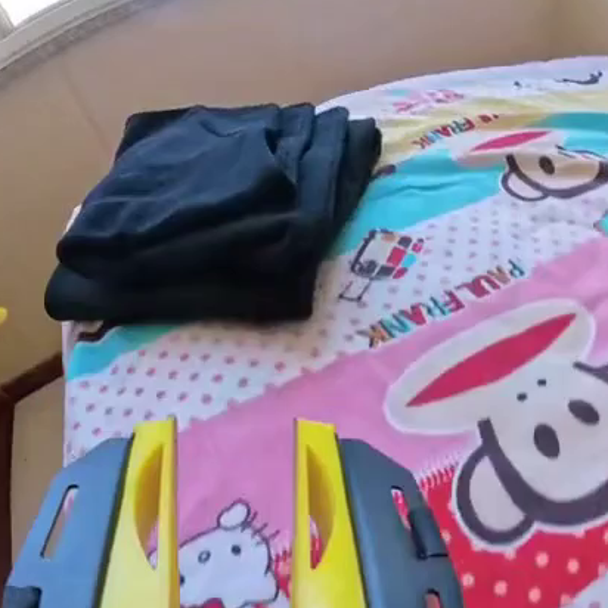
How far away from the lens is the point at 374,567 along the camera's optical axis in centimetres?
6.7

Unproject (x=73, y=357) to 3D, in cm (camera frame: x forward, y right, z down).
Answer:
(37.6, -23.2, 4.4)

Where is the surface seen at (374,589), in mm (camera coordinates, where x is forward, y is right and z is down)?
(63, 15, 50)

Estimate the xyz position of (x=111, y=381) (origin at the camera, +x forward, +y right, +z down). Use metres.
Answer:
(0.343, -0.173, 0.064)

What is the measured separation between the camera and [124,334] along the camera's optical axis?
0.381 metres

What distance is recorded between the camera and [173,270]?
36.6 cm

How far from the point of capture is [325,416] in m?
0.280

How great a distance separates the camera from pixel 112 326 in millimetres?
391

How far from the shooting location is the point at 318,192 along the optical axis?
1.295ft

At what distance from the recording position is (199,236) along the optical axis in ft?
1.180

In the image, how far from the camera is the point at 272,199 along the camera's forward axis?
1.234ft

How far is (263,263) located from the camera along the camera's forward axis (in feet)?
1.149
